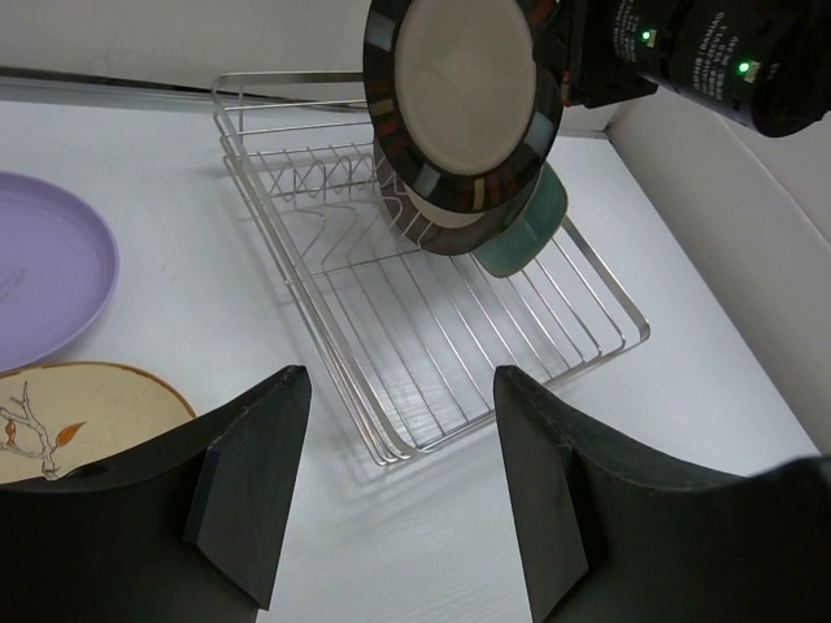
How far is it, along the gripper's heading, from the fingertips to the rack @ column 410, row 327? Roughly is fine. Roughly 0.25 meters.
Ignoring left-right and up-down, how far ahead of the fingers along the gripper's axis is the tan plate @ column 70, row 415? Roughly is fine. Roughly 0.10 meters ahead of the tips.
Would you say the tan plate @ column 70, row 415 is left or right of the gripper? Left, I think.
